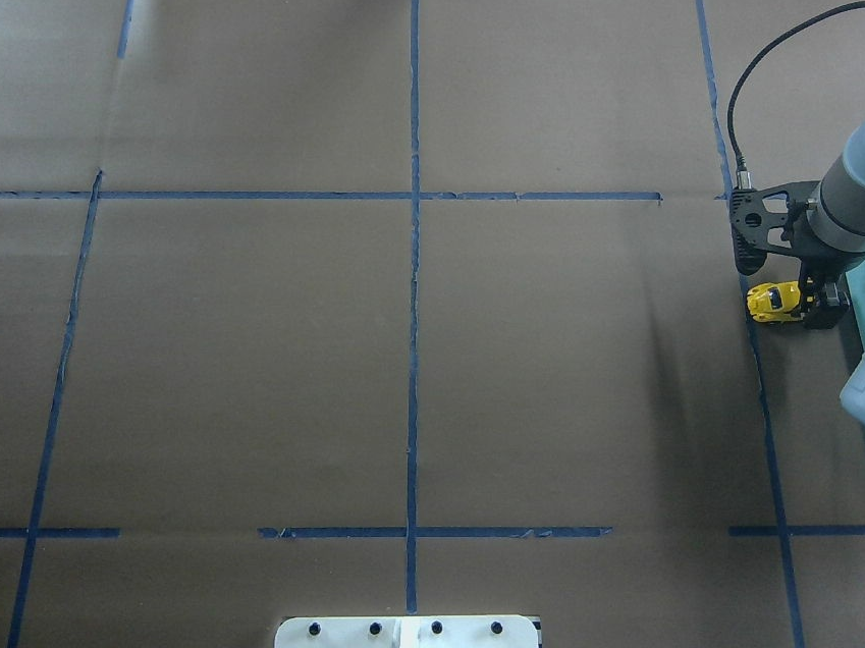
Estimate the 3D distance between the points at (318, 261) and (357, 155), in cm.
15.4
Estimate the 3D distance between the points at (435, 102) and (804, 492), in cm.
63.7
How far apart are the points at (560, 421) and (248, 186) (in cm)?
47.6
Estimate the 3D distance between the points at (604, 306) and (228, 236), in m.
0.465
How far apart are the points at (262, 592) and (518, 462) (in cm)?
30.1
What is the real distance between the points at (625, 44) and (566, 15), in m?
0.090
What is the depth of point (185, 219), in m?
0.885
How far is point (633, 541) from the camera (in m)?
0.756
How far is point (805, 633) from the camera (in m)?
0.729
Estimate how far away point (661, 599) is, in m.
0.736
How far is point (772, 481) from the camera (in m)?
0.781
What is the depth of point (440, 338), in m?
0.830
